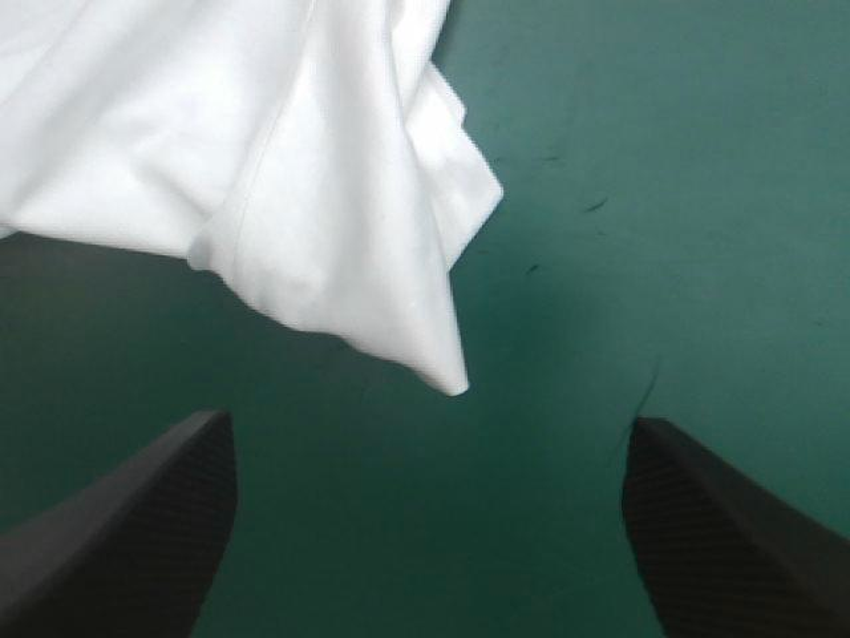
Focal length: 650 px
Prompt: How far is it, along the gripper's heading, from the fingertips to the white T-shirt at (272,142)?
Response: roughly 5.8 in

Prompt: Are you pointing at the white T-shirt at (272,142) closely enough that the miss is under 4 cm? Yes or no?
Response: no

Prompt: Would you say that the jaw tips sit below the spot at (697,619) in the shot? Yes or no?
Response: no

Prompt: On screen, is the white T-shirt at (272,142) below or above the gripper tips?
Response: above

